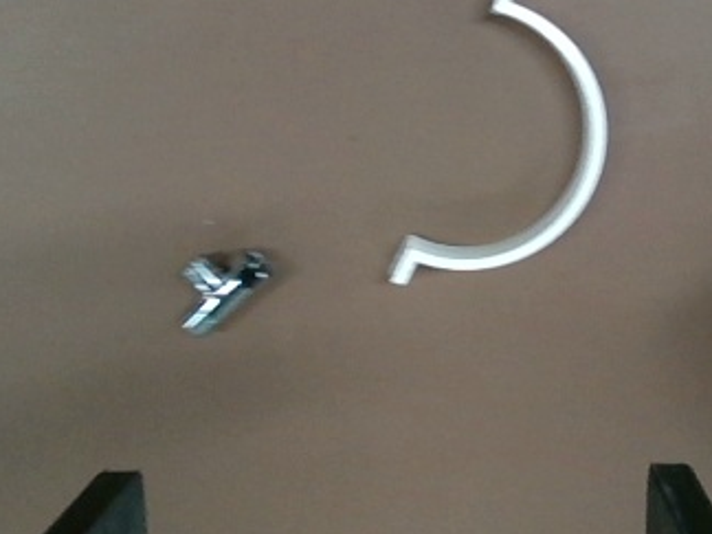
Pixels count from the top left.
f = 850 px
Up-down offset from the TCP line to the strip at pixel [596, 137], per the wrist camera? (in millimeters)
Nudge it 49 mm up.

Is the strip at pixel [596, 137] still farther away than 200 mm along the line the tool tip is pointing? True or false?
true

For the strip at pixel [596, 137], what's the left/right correction for the gripper? (in millimeters)
93 mm to the right, more or less.

